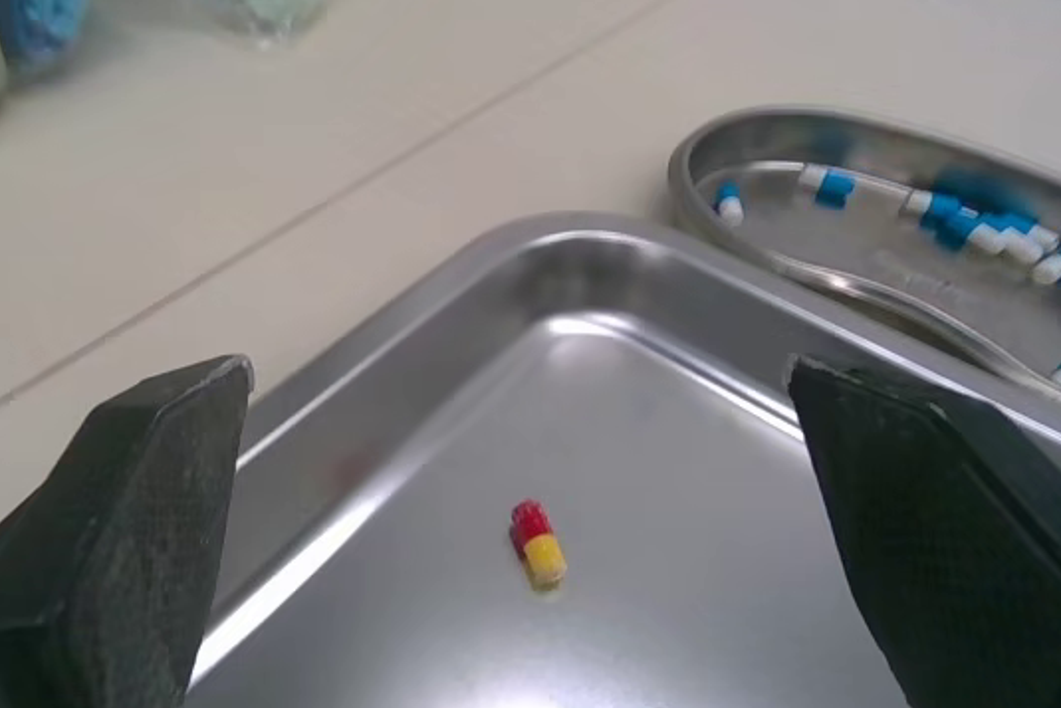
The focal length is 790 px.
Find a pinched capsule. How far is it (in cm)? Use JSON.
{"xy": [536, 542], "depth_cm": 17.6}
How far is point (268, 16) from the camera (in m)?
0.37
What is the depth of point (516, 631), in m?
0.17
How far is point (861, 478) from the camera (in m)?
0.09
